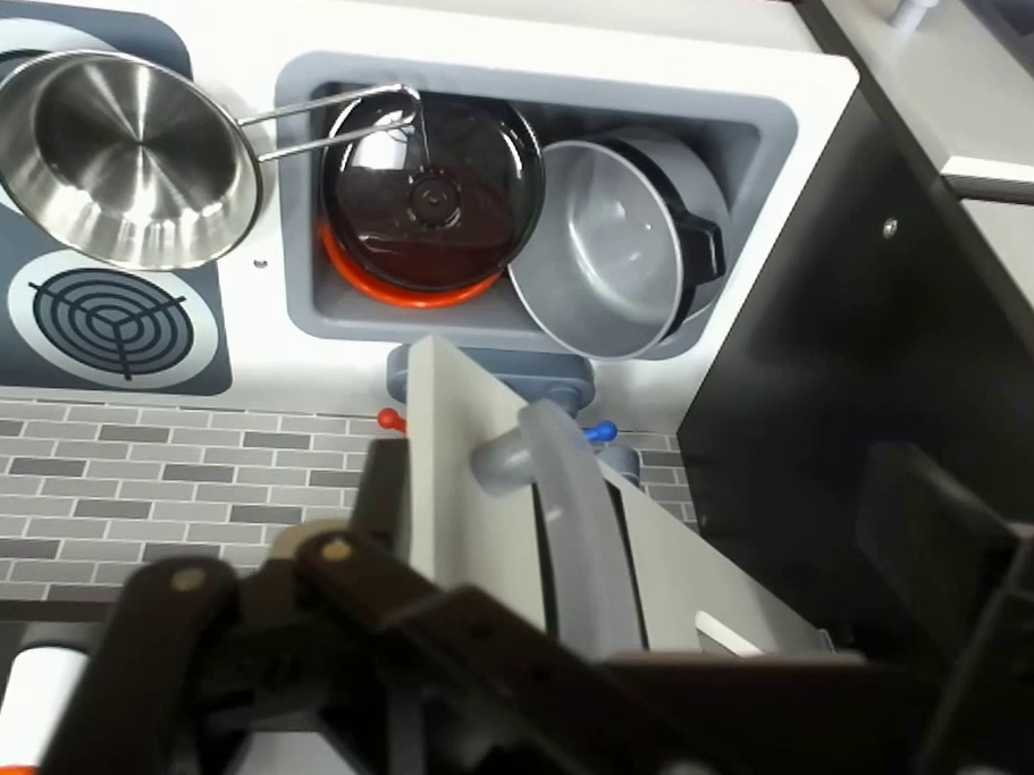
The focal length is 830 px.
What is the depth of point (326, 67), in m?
0.378
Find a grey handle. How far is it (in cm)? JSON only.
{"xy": [392, 86], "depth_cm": 36.7}
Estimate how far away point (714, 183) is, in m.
0.437
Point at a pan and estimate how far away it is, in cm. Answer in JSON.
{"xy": [125, 160], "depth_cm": 40.5}
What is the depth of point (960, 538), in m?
0.129
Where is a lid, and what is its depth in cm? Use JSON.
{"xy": [433, 192], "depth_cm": 43.8}
